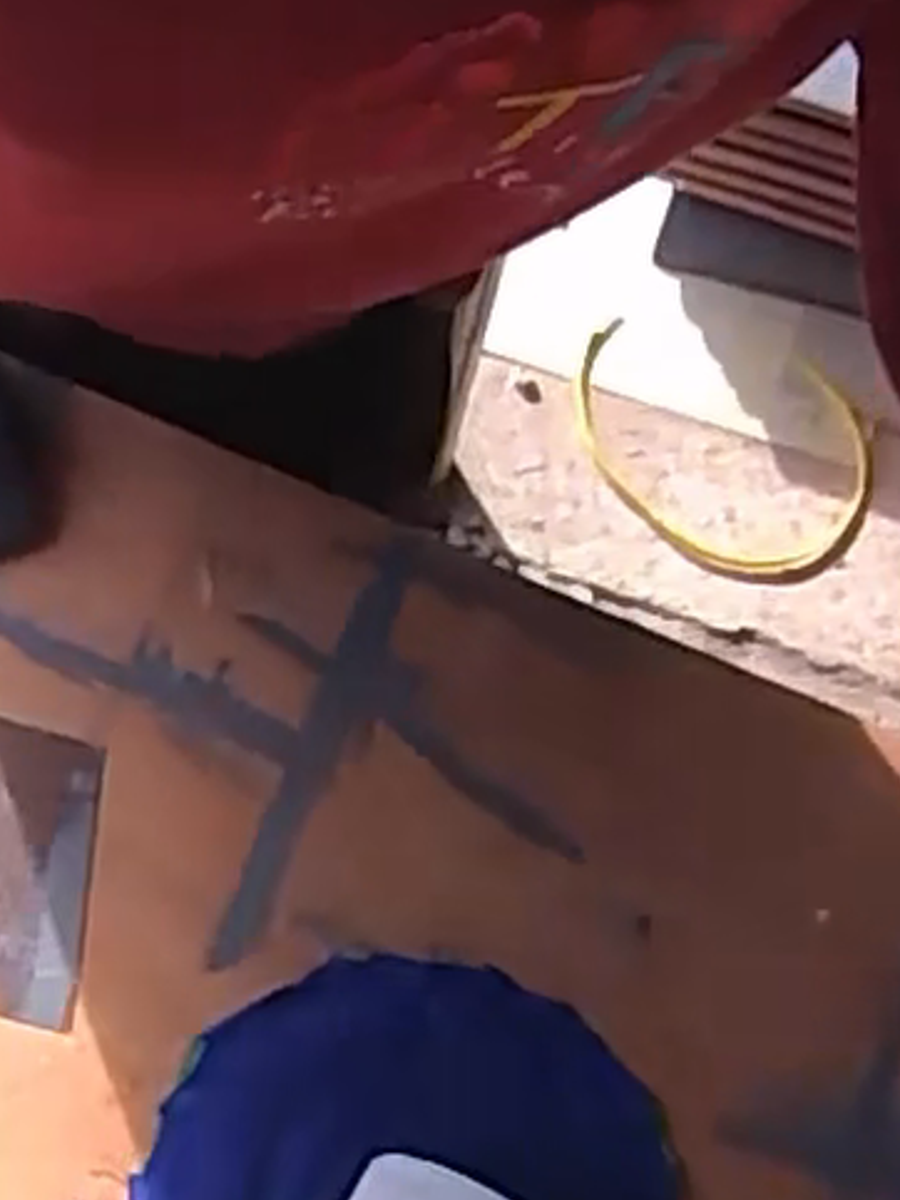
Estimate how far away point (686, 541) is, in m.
1.524
